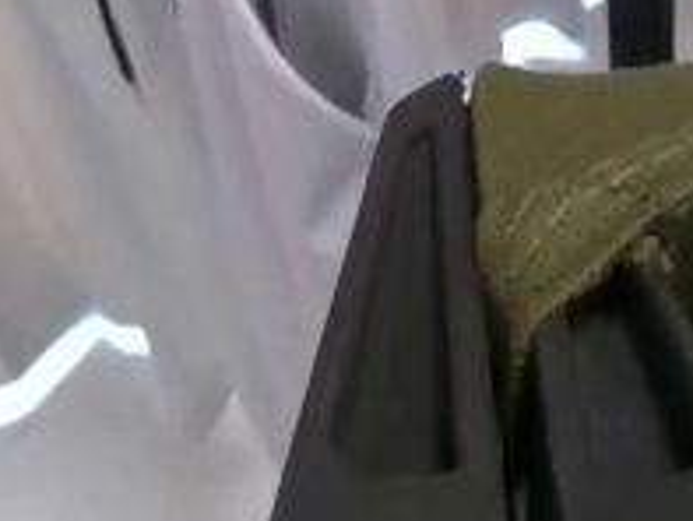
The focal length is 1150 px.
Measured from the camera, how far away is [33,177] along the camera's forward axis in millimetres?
1313

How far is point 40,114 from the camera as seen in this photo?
4.137ft

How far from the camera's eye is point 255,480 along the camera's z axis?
1.263 m

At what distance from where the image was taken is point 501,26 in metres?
1.673

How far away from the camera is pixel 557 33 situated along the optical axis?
174.6 cm

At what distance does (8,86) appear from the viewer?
48.82 inches

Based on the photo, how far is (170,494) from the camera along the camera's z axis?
126.4 centimetres

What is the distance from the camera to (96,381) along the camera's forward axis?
4.607 feet

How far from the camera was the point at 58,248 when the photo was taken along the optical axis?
137.6 cm
